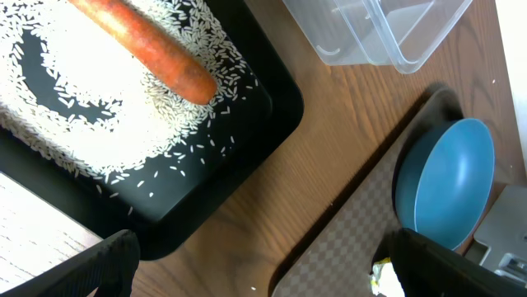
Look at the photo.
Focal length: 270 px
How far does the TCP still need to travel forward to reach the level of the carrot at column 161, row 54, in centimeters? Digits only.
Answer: 12.5
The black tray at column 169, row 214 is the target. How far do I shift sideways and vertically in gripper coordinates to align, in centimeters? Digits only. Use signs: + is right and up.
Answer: (-8.4, -8.2)
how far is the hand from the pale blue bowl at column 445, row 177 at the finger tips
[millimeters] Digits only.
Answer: 443
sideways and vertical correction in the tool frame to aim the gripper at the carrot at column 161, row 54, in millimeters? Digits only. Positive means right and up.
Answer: (-72, 49)
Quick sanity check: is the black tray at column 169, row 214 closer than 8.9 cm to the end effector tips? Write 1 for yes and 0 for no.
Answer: 0
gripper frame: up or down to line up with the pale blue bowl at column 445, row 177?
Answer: down
